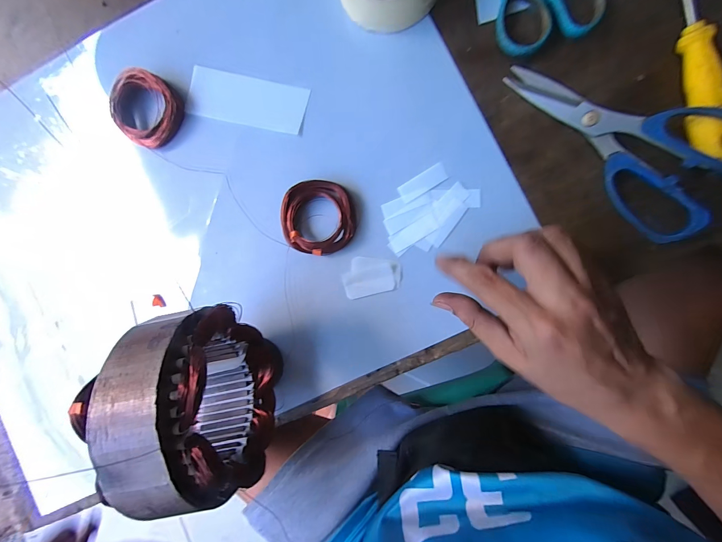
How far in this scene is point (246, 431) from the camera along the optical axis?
235mm

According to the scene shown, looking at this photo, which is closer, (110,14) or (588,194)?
(588,194)

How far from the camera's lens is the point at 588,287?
0.193m

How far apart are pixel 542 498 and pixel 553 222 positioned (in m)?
0.251

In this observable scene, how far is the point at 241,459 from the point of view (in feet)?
0.703

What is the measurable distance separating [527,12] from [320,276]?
0.909ft

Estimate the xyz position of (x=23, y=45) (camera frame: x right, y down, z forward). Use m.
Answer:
(-0.346, -0.230, 0.326)

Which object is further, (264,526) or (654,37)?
(264,526)

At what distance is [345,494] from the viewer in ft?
1.366

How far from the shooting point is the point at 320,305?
286 millimetres

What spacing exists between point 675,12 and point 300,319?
383 millimetres

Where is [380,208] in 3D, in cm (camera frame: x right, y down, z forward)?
(1.7, -5.5, 28.0)

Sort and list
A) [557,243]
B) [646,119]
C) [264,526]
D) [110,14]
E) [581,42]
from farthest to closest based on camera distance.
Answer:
[264,526] > [110,14] > [581,42] > [646,119] > [557,243]

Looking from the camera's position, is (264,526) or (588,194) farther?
(264,526)

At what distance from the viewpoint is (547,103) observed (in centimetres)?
25.6

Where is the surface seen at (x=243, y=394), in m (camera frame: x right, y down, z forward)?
(-0.094, 0.098, 0.253)

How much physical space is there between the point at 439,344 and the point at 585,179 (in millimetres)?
179

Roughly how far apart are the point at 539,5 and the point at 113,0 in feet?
1.289

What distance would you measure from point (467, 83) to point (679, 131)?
0.166 meters

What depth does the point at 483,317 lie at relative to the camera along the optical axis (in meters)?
0.229

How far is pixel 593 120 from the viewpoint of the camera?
24.4 centimetres

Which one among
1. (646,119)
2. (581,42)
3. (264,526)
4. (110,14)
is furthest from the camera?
(264,526)

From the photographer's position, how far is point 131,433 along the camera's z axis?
0.156 m
